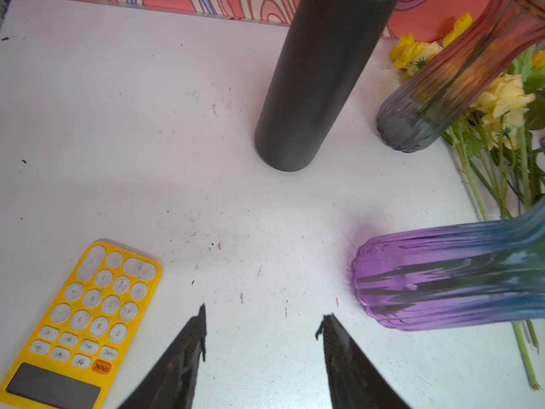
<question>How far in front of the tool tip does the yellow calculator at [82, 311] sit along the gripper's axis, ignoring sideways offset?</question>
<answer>9.5 centimeters</answer>
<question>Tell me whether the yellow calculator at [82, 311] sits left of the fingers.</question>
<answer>yep</answer>
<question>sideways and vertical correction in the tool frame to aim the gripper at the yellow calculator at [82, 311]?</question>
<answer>left by 17.9 centimeters, down by 10.7 centimeters</answer>
